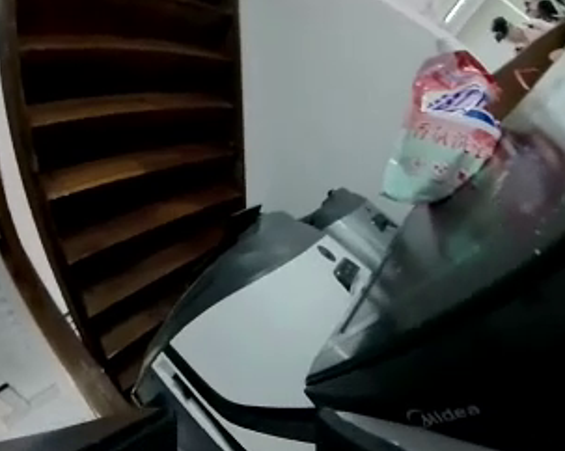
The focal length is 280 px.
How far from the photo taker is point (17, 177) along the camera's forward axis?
1017 millimetres

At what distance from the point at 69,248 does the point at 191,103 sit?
100.8 cm

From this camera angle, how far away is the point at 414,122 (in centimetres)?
41.7

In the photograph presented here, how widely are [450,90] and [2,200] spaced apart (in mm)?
1775

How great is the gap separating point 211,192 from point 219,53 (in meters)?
0.905

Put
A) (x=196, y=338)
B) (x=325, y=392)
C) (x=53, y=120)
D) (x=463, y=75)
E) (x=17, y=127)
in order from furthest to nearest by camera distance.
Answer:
(x=53, y=120), (x=17, y=127), (x=196, y=338), (x=463, y=75), (x=325, y=392)

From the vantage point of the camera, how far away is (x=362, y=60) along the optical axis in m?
1.465

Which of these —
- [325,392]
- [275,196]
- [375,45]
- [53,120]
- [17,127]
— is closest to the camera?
[325,392]

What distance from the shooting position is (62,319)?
124.1cm

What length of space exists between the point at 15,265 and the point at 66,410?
3915mm

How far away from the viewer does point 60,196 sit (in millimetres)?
941

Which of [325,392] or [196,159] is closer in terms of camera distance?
[325,392]

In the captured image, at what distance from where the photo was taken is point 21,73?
74.0 centimetres

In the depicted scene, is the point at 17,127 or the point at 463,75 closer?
the point at 463,75

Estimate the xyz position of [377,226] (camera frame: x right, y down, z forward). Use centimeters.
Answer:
(42.2, -0.2, 125.7)

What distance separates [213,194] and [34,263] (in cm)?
119.1

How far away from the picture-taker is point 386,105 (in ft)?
4.836

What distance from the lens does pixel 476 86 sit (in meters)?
0.390

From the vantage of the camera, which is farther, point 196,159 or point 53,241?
point 196,159

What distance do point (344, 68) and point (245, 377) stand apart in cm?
161.5

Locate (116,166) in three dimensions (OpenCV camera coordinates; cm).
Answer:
(-77.5, -30.4, 121.2)

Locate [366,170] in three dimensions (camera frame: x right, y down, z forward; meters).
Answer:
(0.472, -0.313, 1.606)

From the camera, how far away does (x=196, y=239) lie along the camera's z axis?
5.921ft
